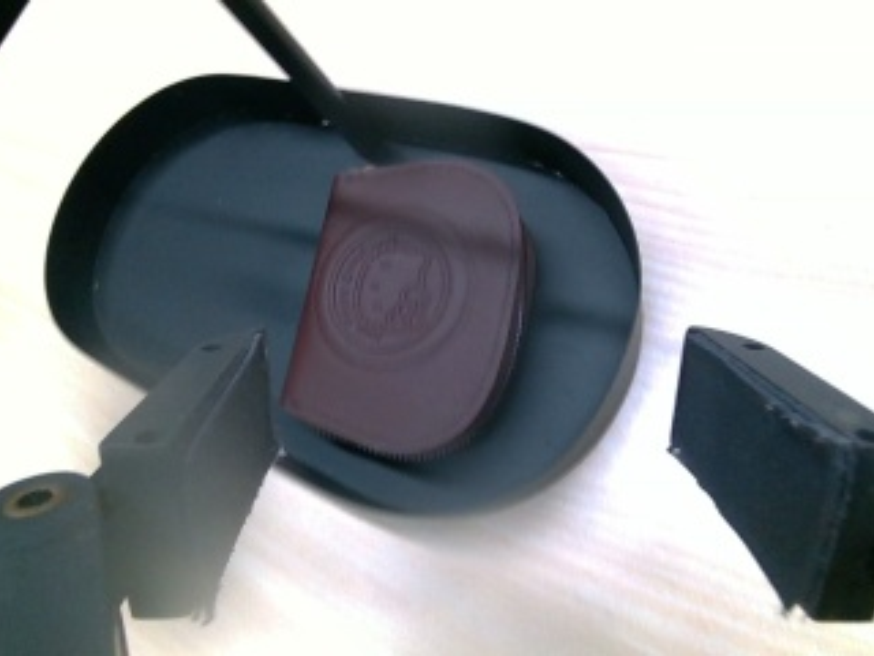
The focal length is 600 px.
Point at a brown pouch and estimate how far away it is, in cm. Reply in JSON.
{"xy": [419, 296], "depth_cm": 20.8}
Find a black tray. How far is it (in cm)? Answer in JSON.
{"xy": [181, 250], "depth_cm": 30.7}
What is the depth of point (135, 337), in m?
0.301
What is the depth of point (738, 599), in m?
0.173
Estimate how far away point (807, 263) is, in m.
0.196
